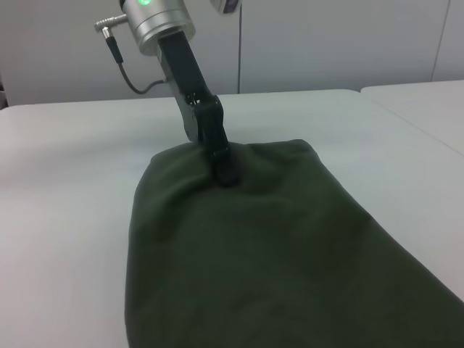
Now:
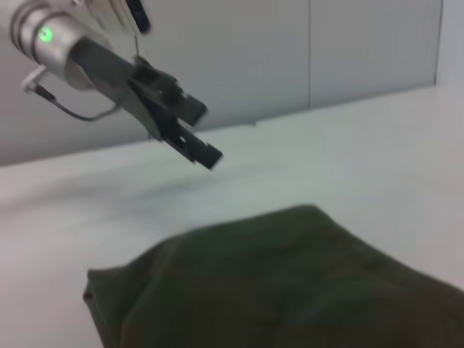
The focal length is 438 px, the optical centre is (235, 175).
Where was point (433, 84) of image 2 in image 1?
out of view
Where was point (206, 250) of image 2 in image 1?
[260, 267]
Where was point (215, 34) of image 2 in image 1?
out of view
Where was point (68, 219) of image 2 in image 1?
[129, 183]
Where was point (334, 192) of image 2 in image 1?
[438, 211]
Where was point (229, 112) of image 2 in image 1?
[332, 70]
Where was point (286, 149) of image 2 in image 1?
[389, 133]
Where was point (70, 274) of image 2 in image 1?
[111, 258]
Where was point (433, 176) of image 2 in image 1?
out of view
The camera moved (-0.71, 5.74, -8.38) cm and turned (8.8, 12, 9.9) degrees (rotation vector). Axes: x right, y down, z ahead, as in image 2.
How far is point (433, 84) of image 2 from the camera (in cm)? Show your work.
In image 1: out of view, so can't triangulate
Estimated depth ≈ 119.0 cm
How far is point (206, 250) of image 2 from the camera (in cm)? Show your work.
In image 1: (260, 267)
Lens distortion: small
With the camera's turn undone = (260, 267) rotated by (-8.8, -12, -9.9) degrees = (189, 343)
Shift in y = 343 − 250 = 93 px
Pixels from centre = 343 − 175 = 168 px
Depth = (focal length × move down − pixels from centre × move ahead) ÷ shift = (438 × 5.74 − 168 × (-8.38)) ÷ 93 = (2514.12 − (-1407.84)) ÷ 93 = 3921.96 ÷ 93 = 42.2 cm
